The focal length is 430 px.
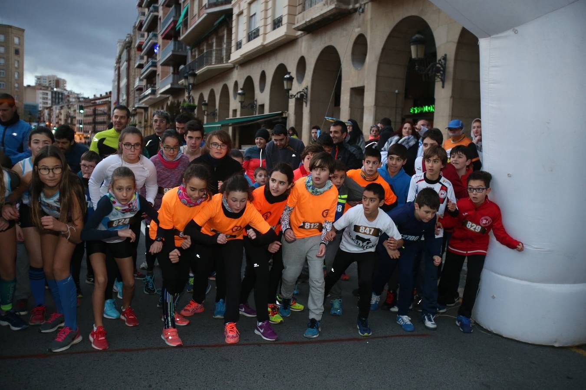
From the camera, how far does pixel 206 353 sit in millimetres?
3701

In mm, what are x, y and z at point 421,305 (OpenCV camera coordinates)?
(1453, 1252, 4895)

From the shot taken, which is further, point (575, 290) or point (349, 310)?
point (349, 310)

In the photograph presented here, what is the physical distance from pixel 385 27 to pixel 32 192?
12.7 meters

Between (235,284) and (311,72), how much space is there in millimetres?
16129

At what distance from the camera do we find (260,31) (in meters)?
22.5

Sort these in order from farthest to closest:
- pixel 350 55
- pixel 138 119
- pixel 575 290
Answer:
1. pixel 138 119
2. pixel 350 55
3. pixel 575 290

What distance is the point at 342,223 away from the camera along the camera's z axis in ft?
14.5

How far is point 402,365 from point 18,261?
376cm

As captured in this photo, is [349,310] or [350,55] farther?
[350,55]

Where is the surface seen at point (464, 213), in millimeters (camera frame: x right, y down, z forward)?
(1811, 199, 4574)

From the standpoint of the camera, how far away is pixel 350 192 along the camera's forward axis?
17.1 feet

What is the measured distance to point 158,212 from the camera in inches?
160

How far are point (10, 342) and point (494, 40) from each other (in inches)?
207

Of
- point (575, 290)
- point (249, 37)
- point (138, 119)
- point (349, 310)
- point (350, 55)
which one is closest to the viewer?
point (575, 290)

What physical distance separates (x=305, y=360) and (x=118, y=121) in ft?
14.2

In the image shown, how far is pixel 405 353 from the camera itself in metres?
3.84

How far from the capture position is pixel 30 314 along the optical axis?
14.4ft

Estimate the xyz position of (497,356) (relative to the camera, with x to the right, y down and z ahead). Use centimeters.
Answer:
(182, 144, 386)

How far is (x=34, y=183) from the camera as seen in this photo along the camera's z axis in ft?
12.6

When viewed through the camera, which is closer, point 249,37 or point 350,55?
point 350,55

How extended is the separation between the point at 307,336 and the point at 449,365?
1.28 m

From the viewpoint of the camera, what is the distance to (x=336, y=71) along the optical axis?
747 inches
